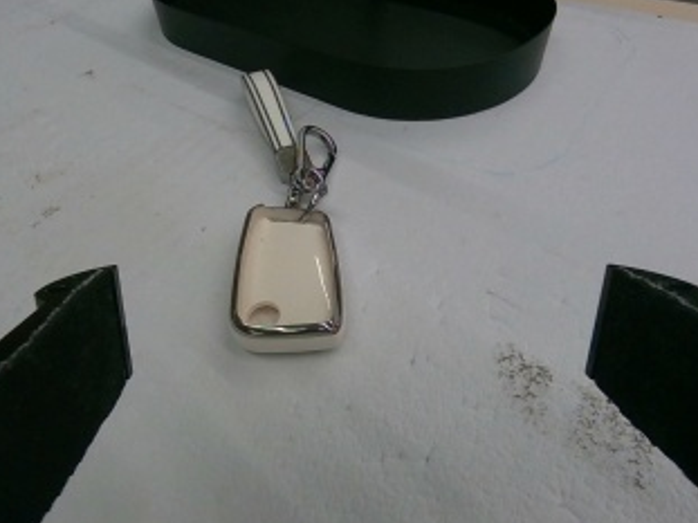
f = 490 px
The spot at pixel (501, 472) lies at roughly 147mm from the camera.
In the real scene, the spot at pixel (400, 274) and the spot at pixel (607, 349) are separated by 109mm, point to point.
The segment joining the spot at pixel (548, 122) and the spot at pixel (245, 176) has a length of 158mm.
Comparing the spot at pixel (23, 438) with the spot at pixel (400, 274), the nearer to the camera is the spot at pixel (23, 438).
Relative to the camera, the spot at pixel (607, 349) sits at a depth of 92mm.
